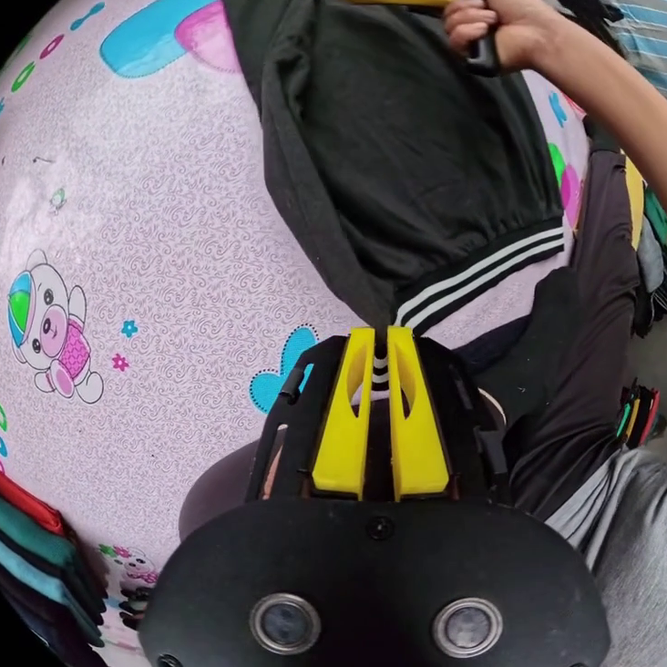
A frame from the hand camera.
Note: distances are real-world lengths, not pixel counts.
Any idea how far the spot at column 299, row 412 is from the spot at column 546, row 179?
I'd say 55.5 centimetres.

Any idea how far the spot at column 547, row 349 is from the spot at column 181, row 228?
I'd say 52.5 centimetres.

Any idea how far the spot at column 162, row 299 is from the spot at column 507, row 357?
I'd say 45.9 centimetres.

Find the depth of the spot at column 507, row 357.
That's 34.1 centimetres.

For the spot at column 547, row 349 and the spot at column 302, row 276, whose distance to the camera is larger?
The spot at column 547, row 349 is farther.

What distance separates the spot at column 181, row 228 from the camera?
Roughly 20.9 centimetres.

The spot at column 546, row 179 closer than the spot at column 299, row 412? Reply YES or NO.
NO.

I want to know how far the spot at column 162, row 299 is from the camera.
About 22.1 centimetres from the camera.

